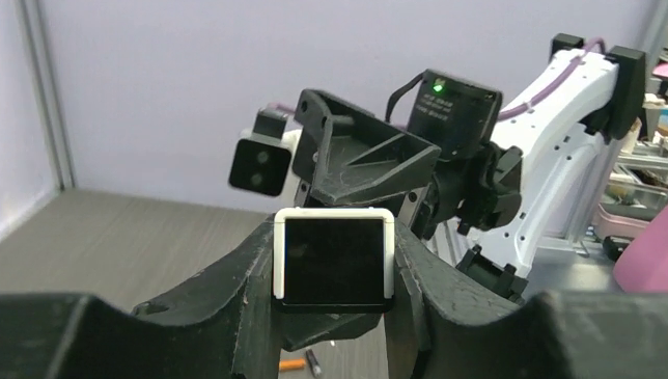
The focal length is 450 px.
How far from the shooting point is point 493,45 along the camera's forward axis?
72.4cm

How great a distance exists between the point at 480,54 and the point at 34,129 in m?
0.805

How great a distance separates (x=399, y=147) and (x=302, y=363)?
0.417 metres

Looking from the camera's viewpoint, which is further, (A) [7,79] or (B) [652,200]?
(B) [652,200]

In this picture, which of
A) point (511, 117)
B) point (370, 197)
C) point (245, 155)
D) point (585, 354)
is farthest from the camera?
point (511, 117)

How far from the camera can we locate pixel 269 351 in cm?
11.0

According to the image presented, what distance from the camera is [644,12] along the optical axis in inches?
26.77

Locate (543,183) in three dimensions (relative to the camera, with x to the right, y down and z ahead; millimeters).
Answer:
(249, -8, 528)

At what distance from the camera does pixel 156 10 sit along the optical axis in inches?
29.21

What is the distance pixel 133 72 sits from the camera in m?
0.795

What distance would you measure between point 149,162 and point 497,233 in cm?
65.6

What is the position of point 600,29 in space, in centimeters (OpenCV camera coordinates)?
(42.9, -25.7, 69.8)

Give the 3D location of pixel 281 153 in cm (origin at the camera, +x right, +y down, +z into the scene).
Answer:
(-3.8, -2.7, 33.0)

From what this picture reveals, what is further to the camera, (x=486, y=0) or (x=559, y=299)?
(x=486, y=0)

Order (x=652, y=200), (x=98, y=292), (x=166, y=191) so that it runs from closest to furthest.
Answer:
(x=98, y=292), (x=166, y=191), (x=652, y=200)

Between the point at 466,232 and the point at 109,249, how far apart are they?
1.974 feet

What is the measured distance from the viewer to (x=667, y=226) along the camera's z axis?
0.697 m

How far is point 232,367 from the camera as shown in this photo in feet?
0.244

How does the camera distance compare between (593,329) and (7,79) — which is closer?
(593,329)

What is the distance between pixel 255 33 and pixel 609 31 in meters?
0.578

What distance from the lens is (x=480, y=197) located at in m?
0.359

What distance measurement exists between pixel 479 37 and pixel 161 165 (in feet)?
2.066

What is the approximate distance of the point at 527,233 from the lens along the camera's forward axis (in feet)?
1.758
